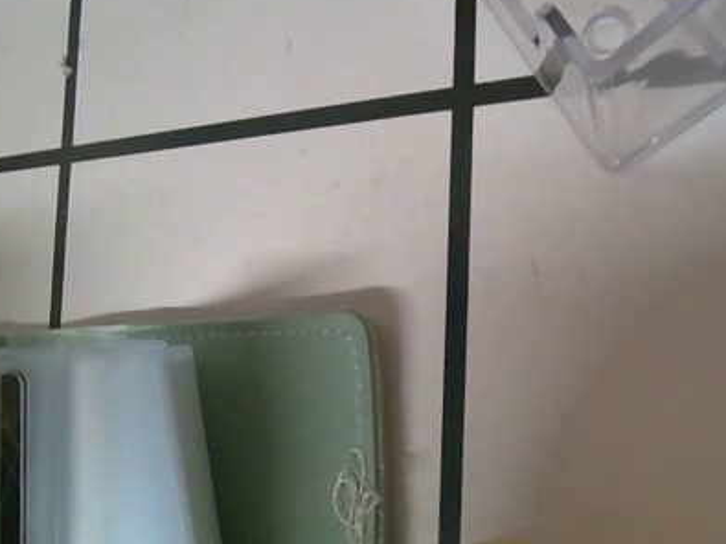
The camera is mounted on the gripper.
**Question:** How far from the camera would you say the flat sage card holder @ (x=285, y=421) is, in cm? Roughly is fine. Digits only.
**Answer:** 13

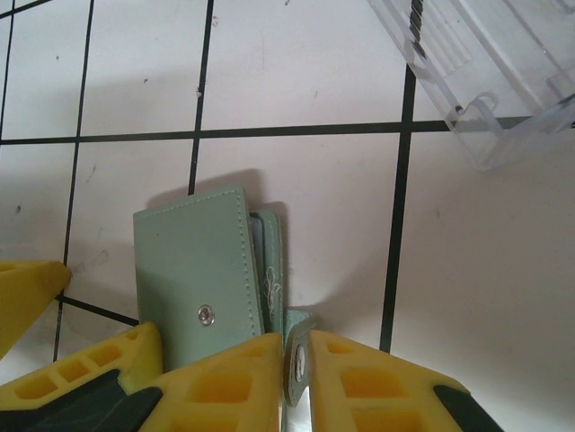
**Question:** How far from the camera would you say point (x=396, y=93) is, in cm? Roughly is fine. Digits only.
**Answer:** 13

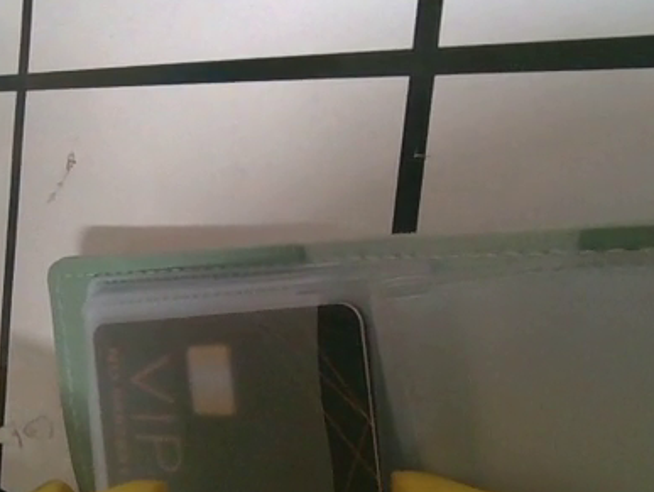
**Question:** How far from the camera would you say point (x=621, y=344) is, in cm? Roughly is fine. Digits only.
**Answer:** 9

